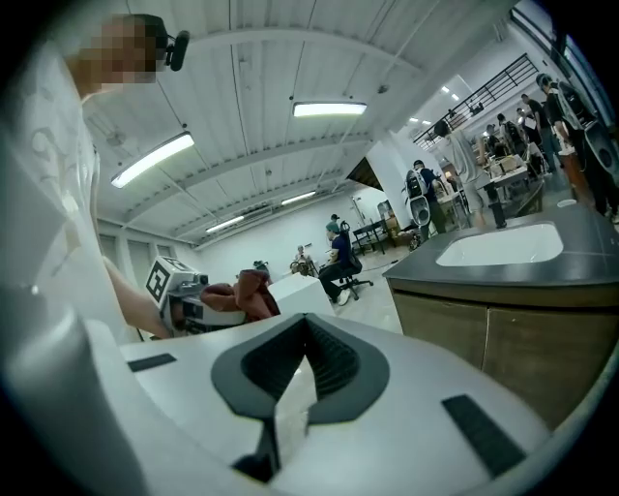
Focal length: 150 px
Would the spot at (x=234, y=221) be farther from the viewpoint than the spot at (x=228, y=149)?
(A) No
(B) Yes
-> B
Which is the more distant of the spot at (x=272, y=187) and the spot at (x=390, y=173)?
(A) the spot at (x=272, y=187)
(B) the spot at (x=390, y=173)
-> A
If I'm looking through this camera, how far away is the spot at (x=323, y=232)?
(A) 11.2 feet
(B) 38.5 feet
(C) 16.9 feet
(D) 25.5 feet
-> C
